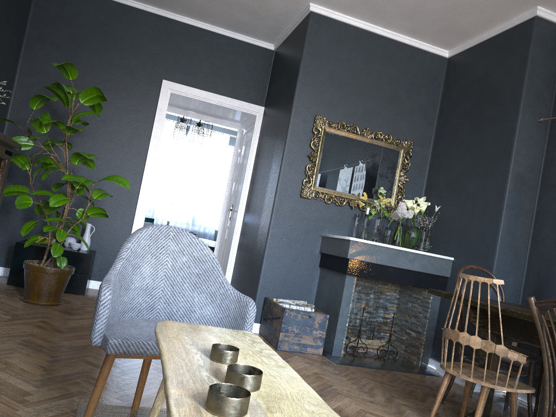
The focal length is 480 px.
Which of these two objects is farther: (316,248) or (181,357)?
(316,248)

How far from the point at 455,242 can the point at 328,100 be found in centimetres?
171

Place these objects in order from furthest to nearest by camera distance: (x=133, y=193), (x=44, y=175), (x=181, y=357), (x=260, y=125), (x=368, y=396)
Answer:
(x=260, y=125)
(x=133, y=193)
(x=44, y=175)
(x=368, y=396)
(x=181, y=357)

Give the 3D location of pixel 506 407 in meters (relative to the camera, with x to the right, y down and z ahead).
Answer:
(1.51, 1.26, 3.18)

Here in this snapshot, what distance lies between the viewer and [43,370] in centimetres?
235

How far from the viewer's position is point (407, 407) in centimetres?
288

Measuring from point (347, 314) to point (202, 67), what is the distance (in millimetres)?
3087

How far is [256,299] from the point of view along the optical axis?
14.0ft

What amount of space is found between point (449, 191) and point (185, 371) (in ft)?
12.7

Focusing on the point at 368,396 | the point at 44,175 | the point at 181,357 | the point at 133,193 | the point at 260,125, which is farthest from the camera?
the point at 260,125

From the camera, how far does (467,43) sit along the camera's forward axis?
4.52m

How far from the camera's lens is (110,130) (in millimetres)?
4970

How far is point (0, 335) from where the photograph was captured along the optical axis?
2.77 metres

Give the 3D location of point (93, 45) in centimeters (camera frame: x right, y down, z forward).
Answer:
(-189, -174, 492)

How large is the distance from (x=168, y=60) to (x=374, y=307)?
131 inches

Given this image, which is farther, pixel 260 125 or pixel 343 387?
pixel 260 125

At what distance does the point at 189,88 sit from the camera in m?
5.17

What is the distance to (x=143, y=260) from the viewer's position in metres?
2.03

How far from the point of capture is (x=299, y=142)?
437 cm

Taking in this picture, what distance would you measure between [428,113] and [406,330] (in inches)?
83.6

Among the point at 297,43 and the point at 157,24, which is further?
the point at 157,24

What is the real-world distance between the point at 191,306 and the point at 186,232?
333 millimetres

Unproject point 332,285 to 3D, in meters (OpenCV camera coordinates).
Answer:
(0.46, 0.60, 4.14)
